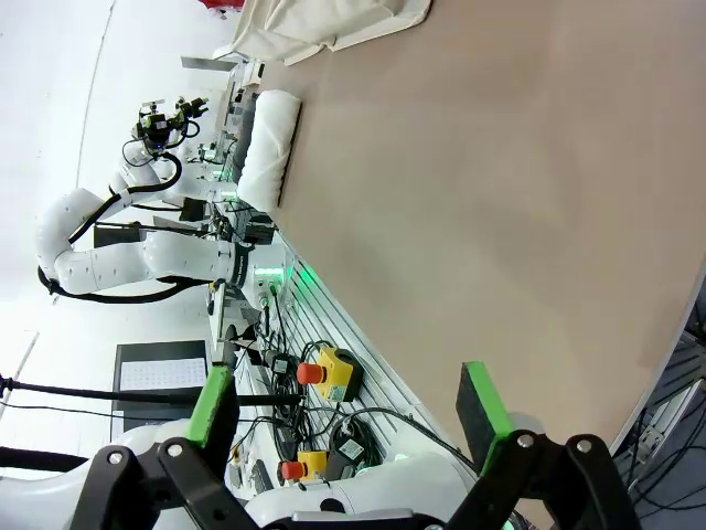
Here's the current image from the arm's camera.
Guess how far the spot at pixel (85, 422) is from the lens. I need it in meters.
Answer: ~2.605 meters
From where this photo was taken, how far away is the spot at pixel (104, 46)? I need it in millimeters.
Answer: ~4304 millimeters
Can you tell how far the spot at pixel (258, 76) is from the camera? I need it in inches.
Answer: ~81.2 inches
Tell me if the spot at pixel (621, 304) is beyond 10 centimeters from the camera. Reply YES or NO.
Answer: YES
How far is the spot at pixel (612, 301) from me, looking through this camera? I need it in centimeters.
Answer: ~17.4 centimeters
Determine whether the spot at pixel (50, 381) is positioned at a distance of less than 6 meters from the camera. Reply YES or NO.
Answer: YES
